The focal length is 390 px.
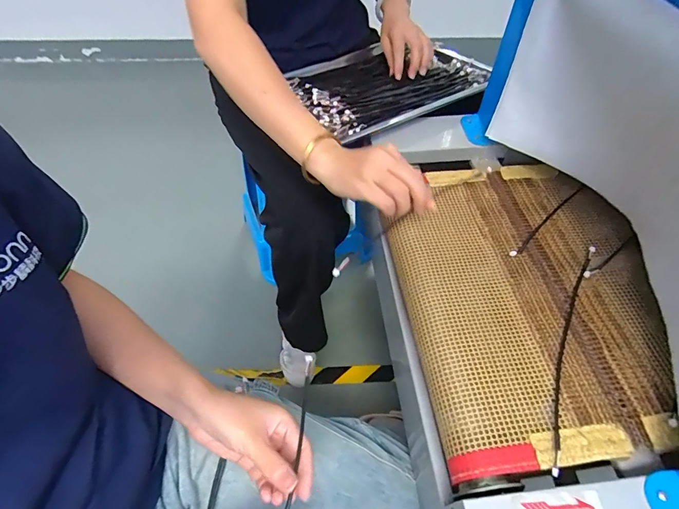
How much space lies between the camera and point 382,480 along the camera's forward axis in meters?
0.467

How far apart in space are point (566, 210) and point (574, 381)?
249 millimetres

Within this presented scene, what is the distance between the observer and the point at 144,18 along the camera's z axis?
1891 millimetres

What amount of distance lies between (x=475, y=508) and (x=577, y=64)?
1.520ft

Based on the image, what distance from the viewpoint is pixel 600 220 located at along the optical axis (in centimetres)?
51.9

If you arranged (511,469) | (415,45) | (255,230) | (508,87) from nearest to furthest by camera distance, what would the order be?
(511,469), (508,87), (415,45), (255,230)

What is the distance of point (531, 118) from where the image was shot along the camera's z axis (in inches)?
20.61

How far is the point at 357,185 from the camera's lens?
0.447 metres

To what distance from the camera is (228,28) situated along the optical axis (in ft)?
1.577

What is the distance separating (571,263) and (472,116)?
29.2 centimetres

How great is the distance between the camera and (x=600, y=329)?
0.431 metres

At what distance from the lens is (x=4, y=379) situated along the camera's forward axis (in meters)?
0.265

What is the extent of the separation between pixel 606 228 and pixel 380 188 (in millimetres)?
315

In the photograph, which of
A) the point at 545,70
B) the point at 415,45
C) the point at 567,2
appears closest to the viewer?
the point at 567,2

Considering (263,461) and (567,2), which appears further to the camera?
(567,2)

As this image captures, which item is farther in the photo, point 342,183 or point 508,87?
point 508,87

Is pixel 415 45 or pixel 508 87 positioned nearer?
pixel 508 87

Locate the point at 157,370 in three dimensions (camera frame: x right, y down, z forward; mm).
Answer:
(-163, 104, 349)

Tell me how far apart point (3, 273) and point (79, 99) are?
2202 millimetres

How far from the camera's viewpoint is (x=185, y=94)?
77.53 inches

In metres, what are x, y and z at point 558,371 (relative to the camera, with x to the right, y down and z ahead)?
(0.225, 0.120, 0.402)

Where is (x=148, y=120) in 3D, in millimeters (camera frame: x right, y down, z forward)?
(-1007, -709, 2062)

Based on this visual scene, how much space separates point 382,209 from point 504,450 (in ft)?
0.887
